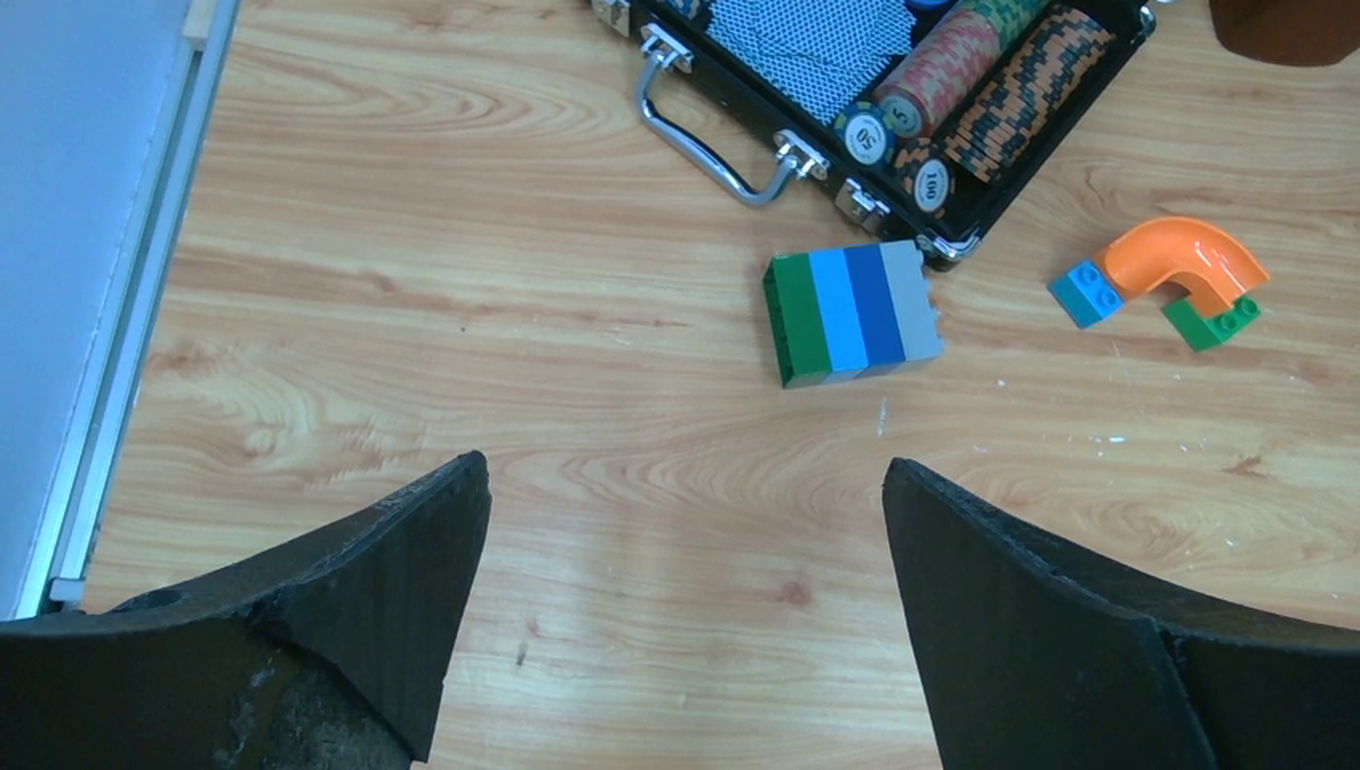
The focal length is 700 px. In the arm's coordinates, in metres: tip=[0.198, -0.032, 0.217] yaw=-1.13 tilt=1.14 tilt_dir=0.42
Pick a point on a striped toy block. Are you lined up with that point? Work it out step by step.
Striped toy block: at (847, 295)
Spot straight below the gripper: (670, 525)
Error right in the picture ≈ 0.087 m
Error up in the picture ≈ 0.114 m
Picture right, in the arm's axes = (cos(yaw), sin(yaw)) = (cos(-1.13), sin(-1.13)) = (0.427, -0.904)
Picture up, in the arm's axes = (-sin(yaw), cos(yaw)) = (0.904, 0.427)
Move = error right × picture right + error up × picture up = 0.087 × (0.427, -0.904) + 0.114 × (0.904, 0.427) = (0.140, -0.030) m
New position = tip + move = (0.198, -0.032) + (0.140, -0.030) = (0.338, -0.062) m
Length of the move = √(0.140² + (-0.030)²) = 0.143 m
Lined up (within 0.02 m)? 0.143 ≥ 0.02, so no
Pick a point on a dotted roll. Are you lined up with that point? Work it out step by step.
Dotted roll: at (1068, 40)
Spot straight below the gripper: (670, 525)
Error right in the picture ≈ 0.217 m
Error up in the picture ≈ 0.265 m
Picture right, in the arm's axes = (cos(yaw), sin(yaw)) = (cos(-1.13), sin(-1.13)) = (0.427, -0.904)
Picture up, in the arm's axes = (-sin(yaw), cos(yaw)) = (0.904, 0.427)
Move = error right × picture right + error up × picture up = 0.217 × (0.427, -0.904) + 0.265 × (0.904, 0.427) = (0.332, -0.083) m
New position = tip + move = (0.198, -0.032) + (0.332, -0.083) = (0.530, -0.115) m
Length of the move = √(0.332² + (-0.083)²) = 0.342 m
Lined up (within 0.02 m)? 0.342 ≥ 0.02, so no
